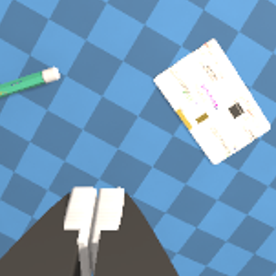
(1) What's the distance to the card @ (212, 101) from the camera position?
A. 34.0 cm B. 18.0 cm
Solution: A
(2) The pencil @ (1, 92) is less than 20 cm from camera, true?
A. Yes B. No
Solution: B
(3) If I drew a straight line from the spot at (152, 194) to the card @ (212, 101), how long would it be?
A. 17.9 cm B. 9.1 cm
Solution: B
(4) How much distance separates the camera from the spot at (83, 125)?
A. 16.7 cm B. 34.9 cm C. 3.8 cm D. 8.0 cm
Solution: B
(5) Distance from the spot at (39, 50) to the pencil @ (1, 92)?
A. 4.3 cm B. 7.0 cm
Solution: A
(6) What is the true 3D distance from the spot at (212, 103) to the spot at (246, 209)?
A. 45.2 cm B. 96.2 cm C. 10.0 cm D. 21.2 cm
Solution: C
(7) What's the depth of the spot at (246, 209) in this frame?
A. 37.7 cm B. 21.3 cm
Solution: A
